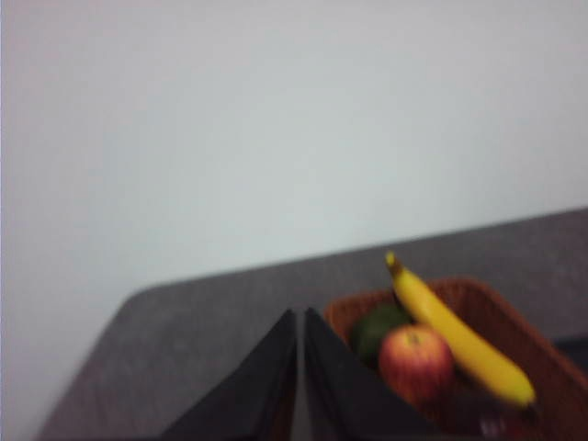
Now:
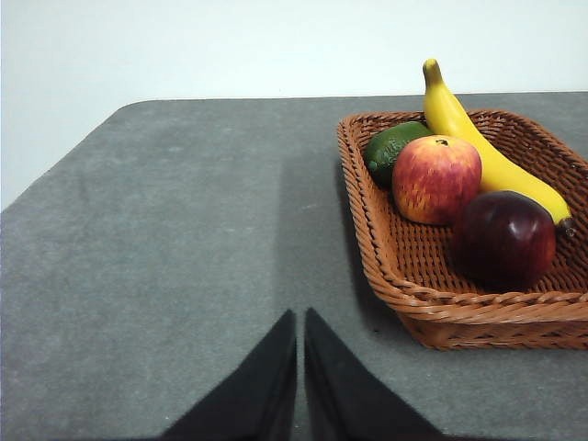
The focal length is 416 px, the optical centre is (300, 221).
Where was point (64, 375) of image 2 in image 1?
out of view
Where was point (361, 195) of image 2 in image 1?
hidden
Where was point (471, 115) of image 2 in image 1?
[436, 289]
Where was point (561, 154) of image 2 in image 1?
[518, 327]
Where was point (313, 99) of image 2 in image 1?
[299, 262]
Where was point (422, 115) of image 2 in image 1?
[394, 296]
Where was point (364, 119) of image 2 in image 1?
[345, 304]
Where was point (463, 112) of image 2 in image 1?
[429, 291]
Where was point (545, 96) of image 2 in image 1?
[502, 230]
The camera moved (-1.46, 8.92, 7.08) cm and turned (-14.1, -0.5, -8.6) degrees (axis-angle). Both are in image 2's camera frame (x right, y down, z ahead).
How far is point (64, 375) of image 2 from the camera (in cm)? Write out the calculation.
Same point in image 1: out of view, so can't triangulate
Depth by eye ~ 24.2 cm
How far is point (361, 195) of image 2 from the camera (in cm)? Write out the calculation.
Same point in image 1: hidden, so can't triangulate
Depth by eye ~ 30.2 cm
